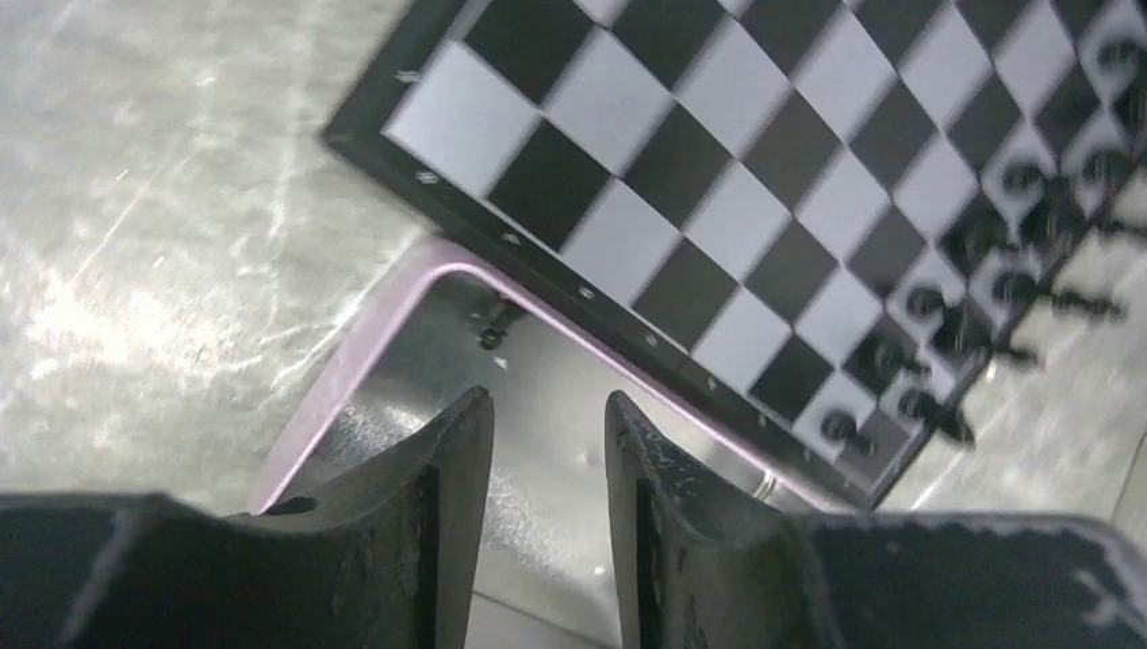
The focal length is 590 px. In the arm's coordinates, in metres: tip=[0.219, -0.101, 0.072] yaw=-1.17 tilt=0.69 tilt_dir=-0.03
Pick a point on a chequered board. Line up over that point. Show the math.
Chequered board: pixel (747, 152)
Spot straight below the gripper: (504, 341)
Error right in the picture ≈ 0.086 m
Error up in the picture ≈ 0.062 m
Picture right, in the arm's axes = (cos(yaw), sin(yaw)) = (cos(-1.17), sin(-1.17)) = (0.390, -0.921)
Picture up, in the arm's axes = (-sin(yaw), cos(yaw)) = (0.921, 0.390)
Move = error right · picture right + error up · picture up = 0.086 · (0.390, -0.921) + 0.062 · (0.921, 0.390) = (0.091, -0.055) m
New position = tip + move = (0.219, -0.101) + (0.091, -0.055) = (0.310, -0.156) m
Distance to move = √(0.091² + (-0.055)²) = 0.106 m
Lined up already (within 0.02 m)? 0.106 ≥ 0.02, so no
